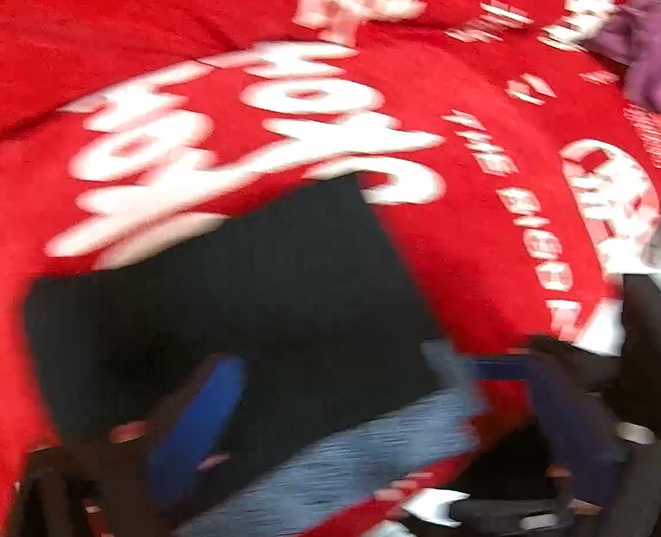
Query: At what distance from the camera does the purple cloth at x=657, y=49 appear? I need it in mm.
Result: 484 mm
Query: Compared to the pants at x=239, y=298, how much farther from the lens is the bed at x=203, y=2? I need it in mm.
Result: 46 mm
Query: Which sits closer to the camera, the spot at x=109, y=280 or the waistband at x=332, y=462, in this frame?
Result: the waistband at x=332, y=462
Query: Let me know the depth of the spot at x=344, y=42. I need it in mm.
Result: 431 mm
